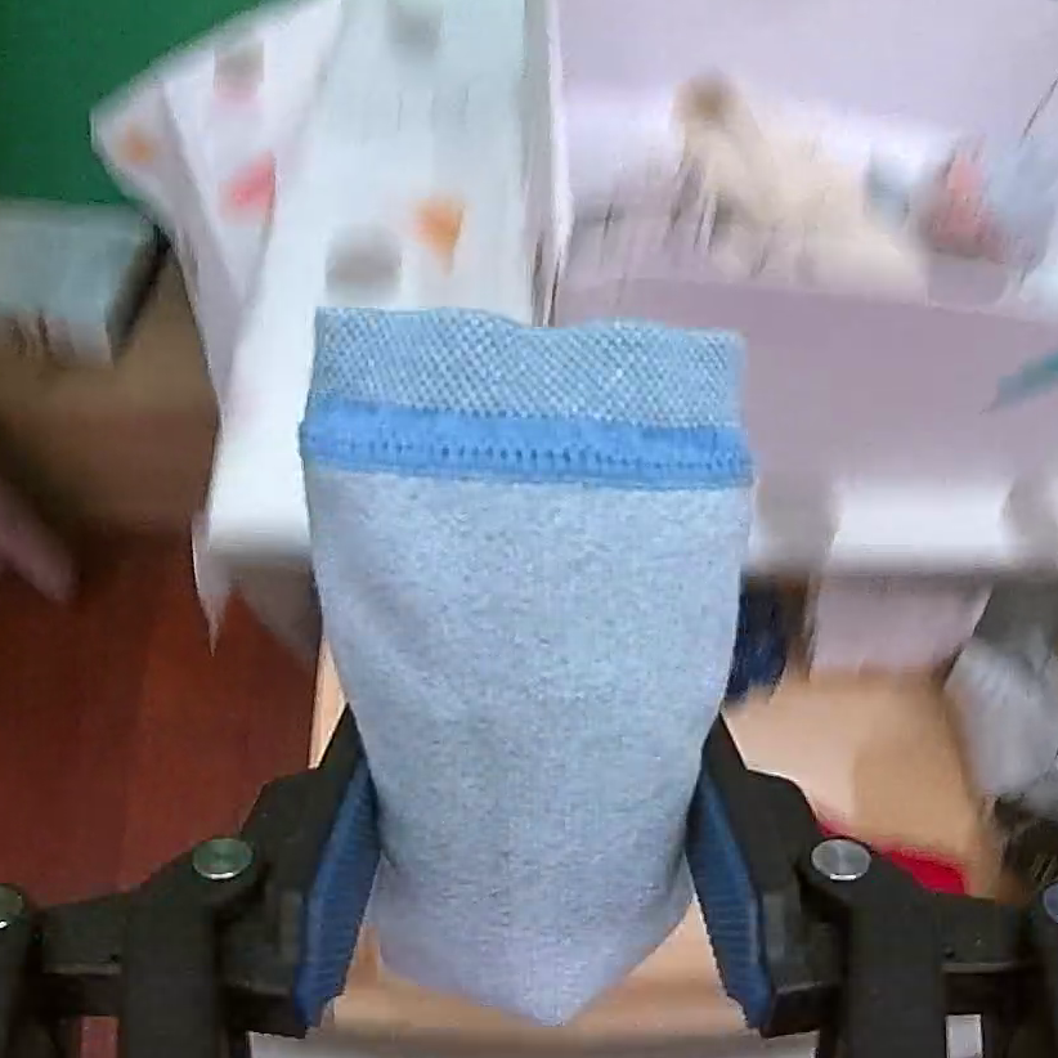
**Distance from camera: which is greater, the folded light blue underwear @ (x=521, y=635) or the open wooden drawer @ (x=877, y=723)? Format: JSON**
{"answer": "open wooden drawer"}

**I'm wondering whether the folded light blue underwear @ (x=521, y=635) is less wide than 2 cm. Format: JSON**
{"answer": false}

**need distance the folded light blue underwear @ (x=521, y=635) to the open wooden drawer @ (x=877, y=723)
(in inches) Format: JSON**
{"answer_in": 14.5}

